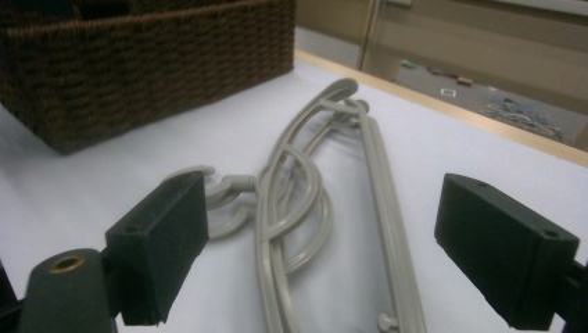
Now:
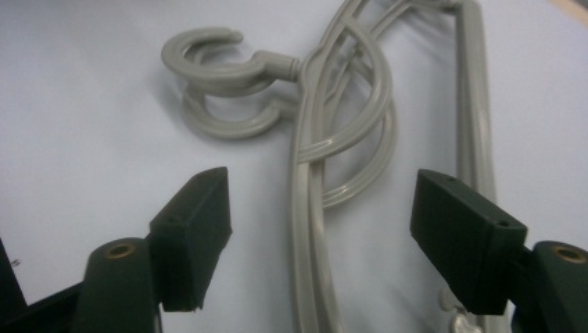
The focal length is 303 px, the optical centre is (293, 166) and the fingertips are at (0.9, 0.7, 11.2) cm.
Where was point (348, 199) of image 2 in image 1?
[305, 263]
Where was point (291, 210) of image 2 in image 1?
[260, 276]
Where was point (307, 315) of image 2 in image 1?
out of view
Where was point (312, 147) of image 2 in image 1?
[270, 229]
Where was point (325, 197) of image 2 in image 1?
[286, 265]
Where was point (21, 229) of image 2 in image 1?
out of view
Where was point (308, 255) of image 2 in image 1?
[276, 305]
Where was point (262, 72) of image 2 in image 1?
[230, 189]
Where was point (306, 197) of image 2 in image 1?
[269, 266]
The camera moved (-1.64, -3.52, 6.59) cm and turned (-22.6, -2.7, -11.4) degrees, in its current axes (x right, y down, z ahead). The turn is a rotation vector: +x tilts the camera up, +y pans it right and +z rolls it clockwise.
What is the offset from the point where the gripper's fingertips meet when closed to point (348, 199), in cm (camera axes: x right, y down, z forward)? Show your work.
Same point in image 1: (305, 263)
Lens distortion: small
With the camera's turn undone = (305, 263) rotated by (22.6, 2.7, 11.4) degrees = (312, 143)
Parallax in y = 143 - 199 = -56 px
Pixels from centre = 143 - 166 = -23 px
Depth = (focal length × move down - pixels from centre × move ahead) / parallax = (303 × (-3.52) - (-23) × 6.59) / (-56) = (-1066.56 - (-151.57)) / (-56) = -914.99 / (-56) = 16.3 cm
Right of the camera = (x - centre x) × depth / focal length = (348 - 293) × 16.3 / 303 = 3.0 cm
Down from the camera = (y - centre y) × depth / focal length = (199 - 166) × 16.3 / 303 = 1.8 cm
Offset = (right, down, depth) - fingertips = (3.0, 1.8, 16.3) - (0.9, 0.7, 11.2) = (2.1, 1.1, 5.1) cm
Between the fingers? no
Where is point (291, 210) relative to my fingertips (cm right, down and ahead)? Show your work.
Same point in image 1: (260, 276)
Lens distortion: small
With the camera's turn undone = (260, 276) rotated by (22.6, 2.7, 11.4) degrees = (268, 146)
Parallax in y = 146 - 210 = -64 px
Pixels from centre = 146 - 166 = -20 px
Depth = (focal length × move down - pixels from centre × move ahead) / parallax = (303 × (-3.52) - (-20) × 6.59) / (-64) = (-1066.56 - (-131.8)) / (-64) = -934.76 / (-64) = 14.6 cm
Right of the camera = (x - centre x) × depth / focal length = (291 - 293) × 14.6 / 303 = -0.1 cm
Down from the camera = (y - centre y) × depth / focal length = (210 - 166) × 14.6 / 303 = 2.1 cm
Offset = (right, down, depth) - fingertips = (-0.1, 2.1, 14.6) - (0.9, 0.7, 11.2) = (-1.0, 1.4, 3.4) cm
Between the fingers? no
